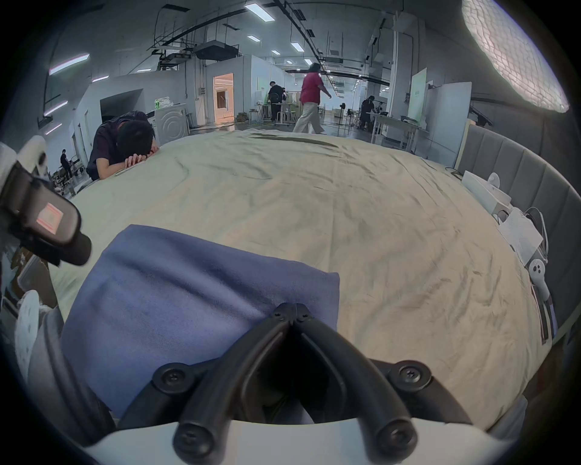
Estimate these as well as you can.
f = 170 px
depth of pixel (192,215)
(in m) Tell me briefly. That's 0.231 metres.
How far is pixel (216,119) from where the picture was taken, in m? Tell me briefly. 5.901 metres or so.
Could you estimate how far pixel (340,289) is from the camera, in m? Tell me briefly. It's about 0.153 metres away.
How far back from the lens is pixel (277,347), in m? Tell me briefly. The depth is 0.071 metres.
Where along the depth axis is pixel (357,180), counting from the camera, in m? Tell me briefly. Close to 0.353 metres.
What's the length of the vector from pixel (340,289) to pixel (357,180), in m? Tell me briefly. The distance is about 0.280 metres.
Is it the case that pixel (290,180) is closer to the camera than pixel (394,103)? Yes
